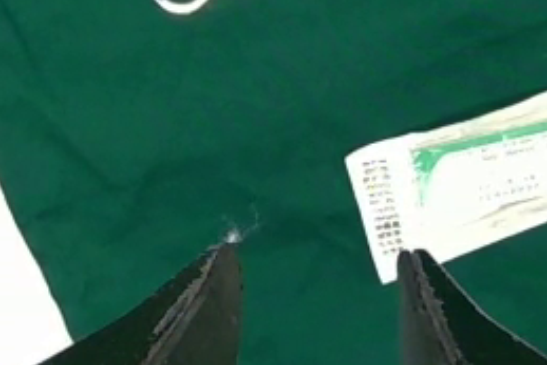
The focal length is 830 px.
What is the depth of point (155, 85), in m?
0.342
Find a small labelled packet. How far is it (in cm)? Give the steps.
Pixel: (453, 190)
Edges: (488, 115), (525, 228)
Apparent span = sqrt((525 - 488)^2 + (228 - 115)^2) = 119 px
True span: about 5.2 cm
Distance from the camera = focal length * true span / apparent span = 830 * 5.2 / 119 = 36.3 cm
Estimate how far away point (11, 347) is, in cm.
36.3
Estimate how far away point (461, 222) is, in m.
0.353
